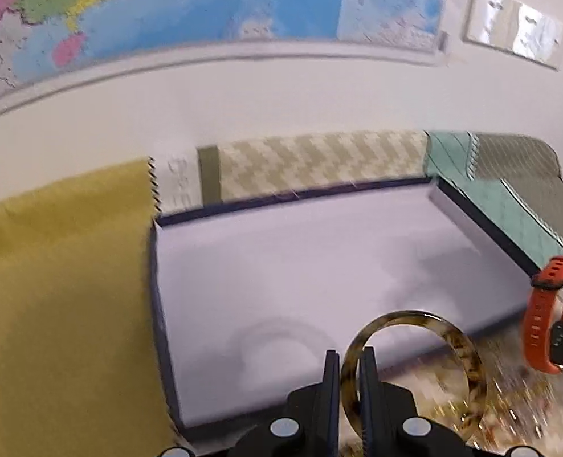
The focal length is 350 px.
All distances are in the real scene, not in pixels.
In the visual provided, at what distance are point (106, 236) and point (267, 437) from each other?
307 mm

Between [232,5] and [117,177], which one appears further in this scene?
[117,177]

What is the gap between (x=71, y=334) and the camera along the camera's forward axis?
0.748 ft

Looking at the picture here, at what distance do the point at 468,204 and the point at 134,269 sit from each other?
1.065 feet

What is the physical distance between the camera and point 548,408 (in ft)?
0.550

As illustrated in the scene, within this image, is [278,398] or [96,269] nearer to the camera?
[278,398]

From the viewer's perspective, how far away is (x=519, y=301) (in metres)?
0.249

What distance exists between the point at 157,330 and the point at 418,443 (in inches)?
6.83

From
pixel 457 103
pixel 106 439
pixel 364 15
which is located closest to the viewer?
pixel 106 439

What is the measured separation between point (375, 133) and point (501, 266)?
0.224 metres

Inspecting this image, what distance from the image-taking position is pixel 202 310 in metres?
0.245

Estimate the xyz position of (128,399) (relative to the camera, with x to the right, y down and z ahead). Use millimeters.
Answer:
(-103, 103, 190)

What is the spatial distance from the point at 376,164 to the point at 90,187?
0.335 m

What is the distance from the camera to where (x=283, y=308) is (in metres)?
0.247

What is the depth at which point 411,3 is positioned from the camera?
0.331m

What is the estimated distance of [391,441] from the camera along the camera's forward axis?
0.067 metres

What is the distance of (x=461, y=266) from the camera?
284mm

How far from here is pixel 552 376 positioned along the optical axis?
0.615ft

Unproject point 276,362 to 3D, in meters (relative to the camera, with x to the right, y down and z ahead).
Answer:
(-0.005, 0.085, 0.213)

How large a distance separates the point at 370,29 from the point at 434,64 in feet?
0.354

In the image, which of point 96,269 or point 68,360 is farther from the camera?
point 96,269

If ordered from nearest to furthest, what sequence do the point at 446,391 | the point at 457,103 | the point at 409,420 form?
the point at 409,420, the point at 446,391, the point at 457,103

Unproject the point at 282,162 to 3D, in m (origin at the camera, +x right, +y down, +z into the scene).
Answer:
(0.000, -0.073, 0.387)
